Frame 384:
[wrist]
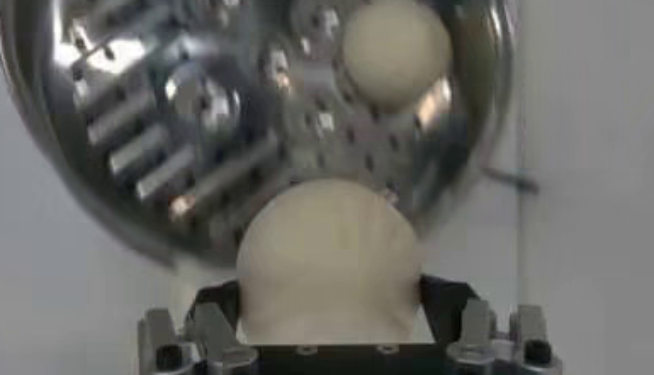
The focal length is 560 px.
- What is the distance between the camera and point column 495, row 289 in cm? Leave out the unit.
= 55.8
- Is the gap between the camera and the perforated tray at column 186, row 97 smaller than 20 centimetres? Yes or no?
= No
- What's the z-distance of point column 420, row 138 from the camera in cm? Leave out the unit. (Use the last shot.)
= 38.7
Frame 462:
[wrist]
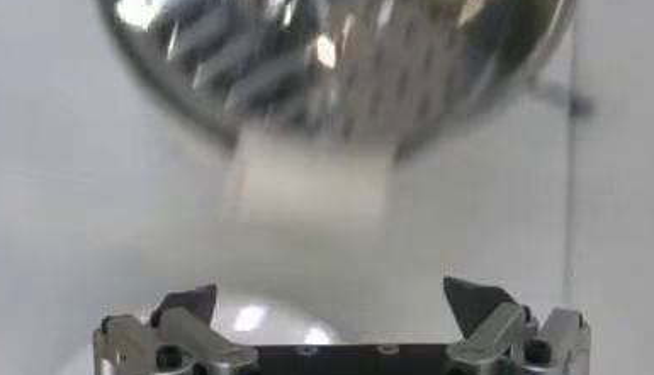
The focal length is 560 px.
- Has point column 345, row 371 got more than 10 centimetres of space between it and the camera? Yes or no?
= Yes
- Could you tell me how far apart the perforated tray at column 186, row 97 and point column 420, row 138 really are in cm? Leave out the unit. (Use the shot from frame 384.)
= 16.1
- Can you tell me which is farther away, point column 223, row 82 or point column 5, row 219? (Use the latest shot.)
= point column 5, row 219
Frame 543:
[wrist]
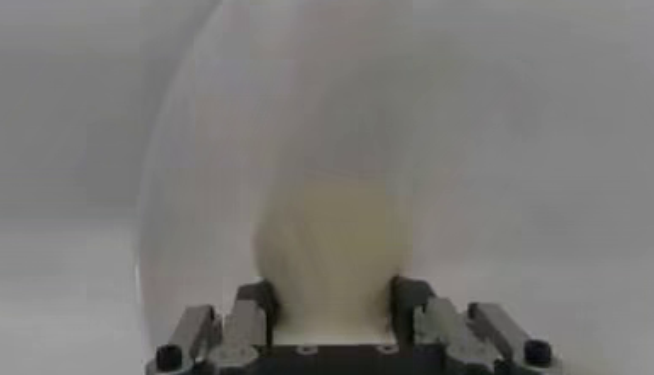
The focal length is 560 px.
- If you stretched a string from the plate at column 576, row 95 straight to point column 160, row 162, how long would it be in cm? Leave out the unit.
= 18.2
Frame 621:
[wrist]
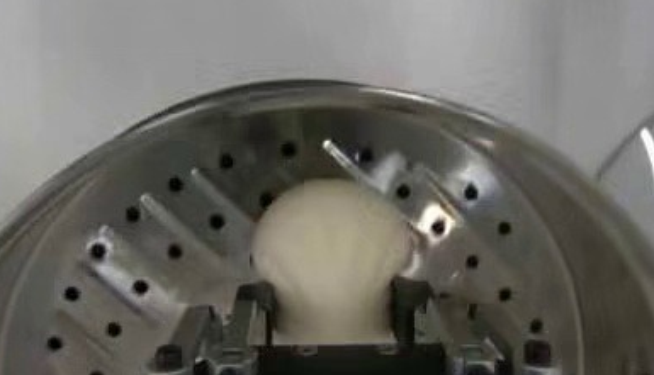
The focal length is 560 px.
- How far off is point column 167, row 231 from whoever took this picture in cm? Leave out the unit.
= 24.9
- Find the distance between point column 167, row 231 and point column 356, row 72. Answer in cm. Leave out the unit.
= 20.3
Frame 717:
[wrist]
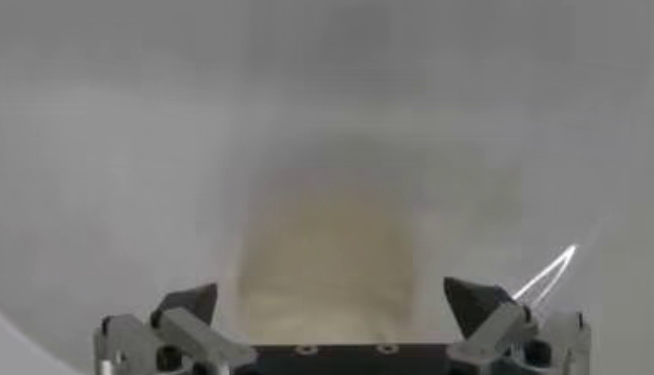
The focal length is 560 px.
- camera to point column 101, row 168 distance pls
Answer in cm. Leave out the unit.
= 22.9
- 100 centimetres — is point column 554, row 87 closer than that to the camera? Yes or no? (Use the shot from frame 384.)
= Yes
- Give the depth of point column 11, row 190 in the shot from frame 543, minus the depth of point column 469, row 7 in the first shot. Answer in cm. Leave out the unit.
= -13.3
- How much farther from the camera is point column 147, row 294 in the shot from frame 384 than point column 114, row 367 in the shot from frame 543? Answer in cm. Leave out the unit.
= 22.1
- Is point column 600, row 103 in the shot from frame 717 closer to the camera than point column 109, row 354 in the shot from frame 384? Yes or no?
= Yes
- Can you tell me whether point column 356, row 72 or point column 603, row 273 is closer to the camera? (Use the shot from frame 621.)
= point column 603, row 273
